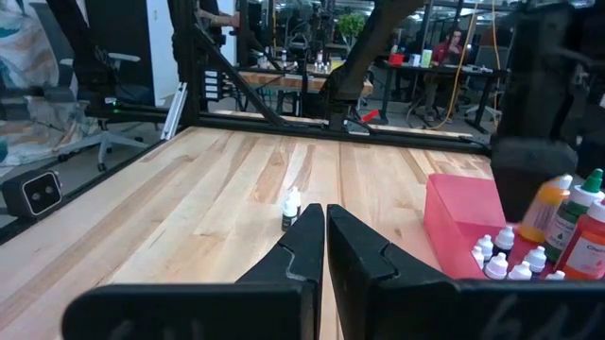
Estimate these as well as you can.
Tell me which of the surface at (334,141) and the surface at (473,197) sits nearer to the lens. Use a full sentence. Comparing the surface at (334,141) and the surface at (473,197), the smaller distance from the camera belongs to the surface at (473,197).
Tell me which of the surface at (45,269) and the surface at (109,136) sits nearer to the lens. Use a full sentence. Comparing the surface at (45,269) and the surface at (109,136), the smaller distance from the camera belongs to the surface at (45,269).
Tell me which of the surface at (419,109) and the surface at (490,223) sits nearer to the lens. Use a full sentence. Comparing the surface at (419,109) and the surface at (490,223), the smaller distance from the camera belongs to the surface at (490,223).
How far is the surface at (438,161) from me, looking through this camera, in millimeters? Use a full sentence. From where the picture was taken, the surface at (438,161) is about 673 millimeters away.
Measure the surface at (473,197) to the surface at (45,269), straight line. In millimeters, please. Use a full sentence. The surface at (473,197) and the surface at (45,269) are 515 millimeters apart.
